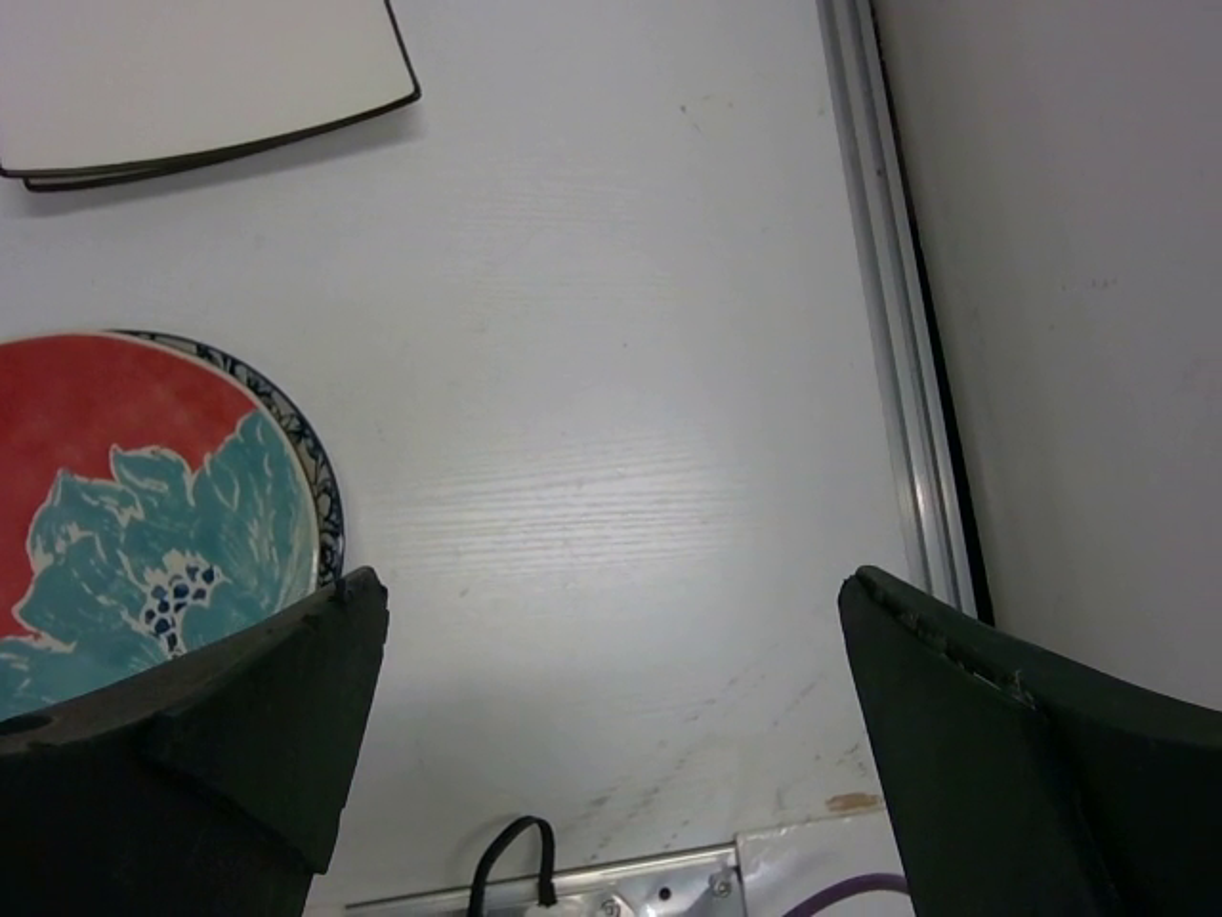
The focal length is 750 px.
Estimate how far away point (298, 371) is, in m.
0.407
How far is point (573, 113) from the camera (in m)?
0.469
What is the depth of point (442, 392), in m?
0.420
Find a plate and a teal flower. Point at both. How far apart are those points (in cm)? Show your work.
Plate: at (172, 514), depth ~ 33.5 cm
Teal flower: at (163, 558), depth ~ 33.1 cm
Gap across the image ~ 1.9 cm
Depth gap = 33.5 - 33.1 = 0.4 cm
Total distance = sqrt(gap across the image**2 + depth gap**2) = sqrt(1.9**2 + 0.4**2) = 1.9 cm
